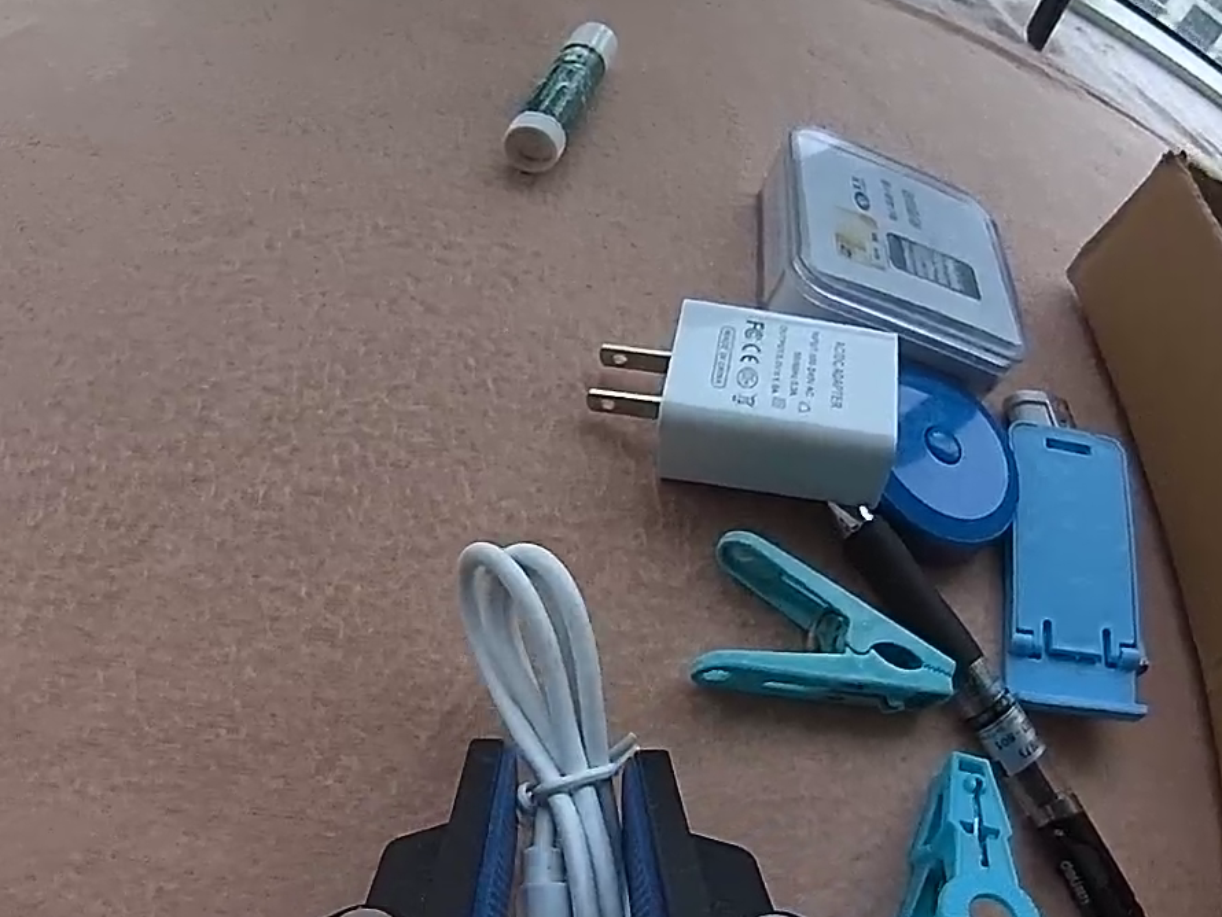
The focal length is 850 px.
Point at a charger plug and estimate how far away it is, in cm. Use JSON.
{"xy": [777, 412], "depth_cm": 15.6}
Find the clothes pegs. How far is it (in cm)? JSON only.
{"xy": [819, 639], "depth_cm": 16.1}
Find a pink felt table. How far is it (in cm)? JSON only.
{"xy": [15, 433], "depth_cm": 14.5}
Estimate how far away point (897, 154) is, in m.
0.26
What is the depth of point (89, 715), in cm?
12.7
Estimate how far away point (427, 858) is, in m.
0.09
